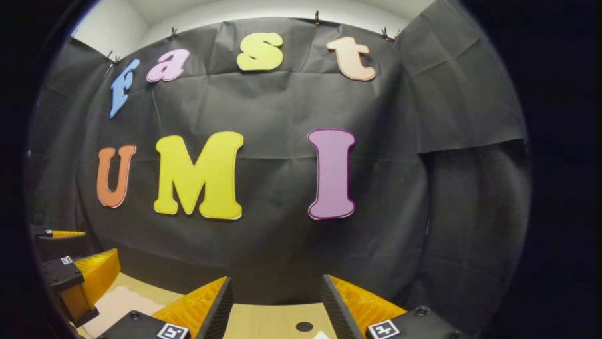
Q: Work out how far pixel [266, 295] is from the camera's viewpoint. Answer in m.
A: Its depth is about 0.681 meters.
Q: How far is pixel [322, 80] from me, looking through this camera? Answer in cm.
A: Looks like 76.9 centimeters.
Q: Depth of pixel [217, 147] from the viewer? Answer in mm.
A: It's roughly 704 millimeters from the lens.
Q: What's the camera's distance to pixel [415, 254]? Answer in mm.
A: About 746 millimeters.
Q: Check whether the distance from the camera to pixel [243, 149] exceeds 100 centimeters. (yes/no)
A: No
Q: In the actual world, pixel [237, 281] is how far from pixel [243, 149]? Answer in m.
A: Best guess: 0.536 meters.
